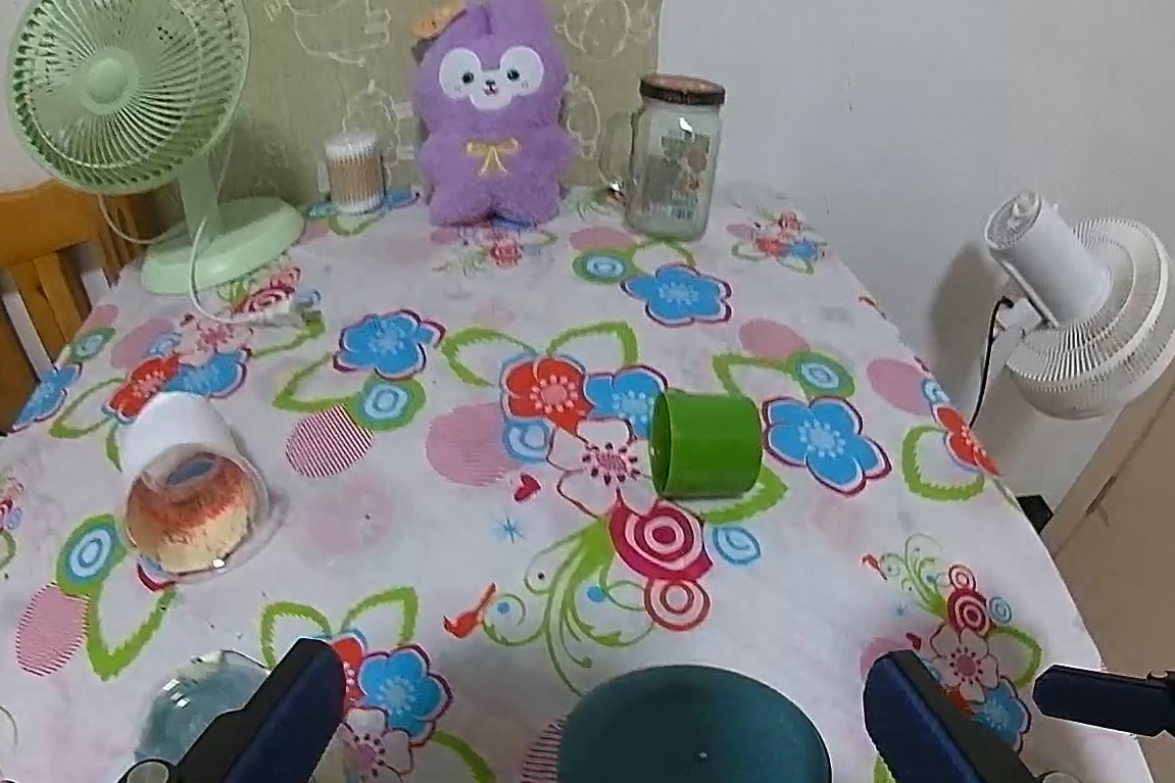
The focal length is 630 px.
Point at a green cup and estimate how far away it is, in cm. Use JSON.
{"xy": [704, 437], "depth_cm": 29.0}
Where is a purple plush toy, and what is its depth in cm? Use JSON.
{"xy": [489, 87], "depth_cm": 46.4}
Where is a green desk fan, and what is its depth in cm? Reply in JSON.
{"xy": [165, 27], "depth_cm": 27.3}
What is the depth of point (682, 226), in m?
0.520
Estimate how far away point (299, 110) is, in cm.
51.3
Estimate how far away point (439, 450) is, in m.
0.335
